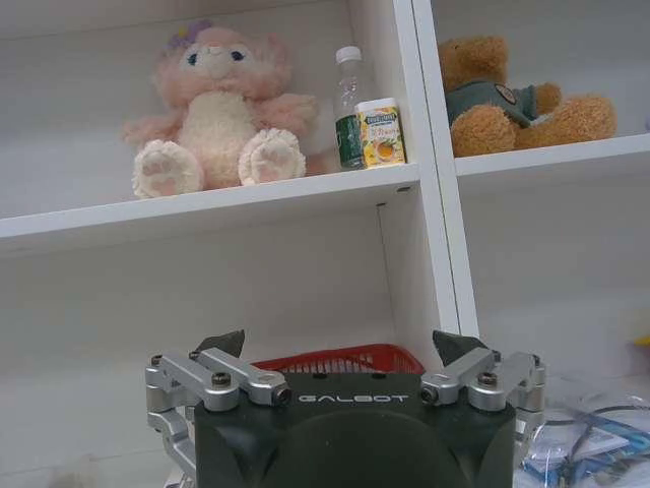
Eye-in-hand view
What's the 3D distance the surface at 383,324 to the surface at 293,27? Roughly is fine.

~0.49 m.

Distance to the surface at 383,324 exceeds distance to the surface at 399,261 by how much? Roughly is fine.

~0.10 m.

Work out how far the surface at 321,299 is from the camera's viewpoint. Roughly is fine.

~0.63 m.

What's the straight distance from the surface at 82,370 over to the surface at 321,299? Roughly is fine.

~0.39 m.

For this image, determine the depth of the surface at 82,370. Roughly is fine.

~0.61 m.

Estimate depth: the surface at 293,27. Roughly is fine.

~0.63 m.

